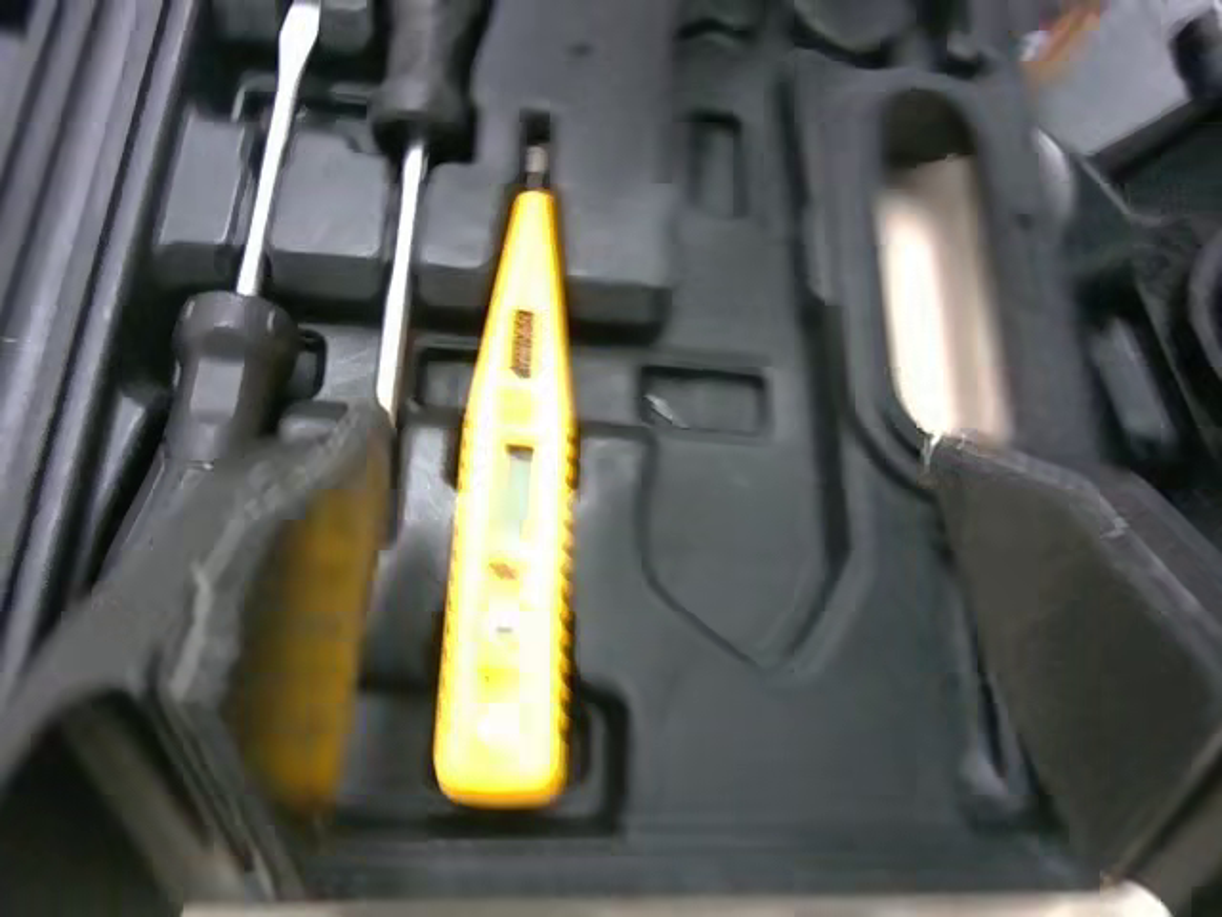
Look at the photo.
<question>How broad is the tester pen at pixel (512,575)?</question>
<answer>2.1 centimeters</answer>
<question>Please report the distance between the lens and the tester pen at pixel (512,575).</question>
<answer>12.2 centimeters</answer>
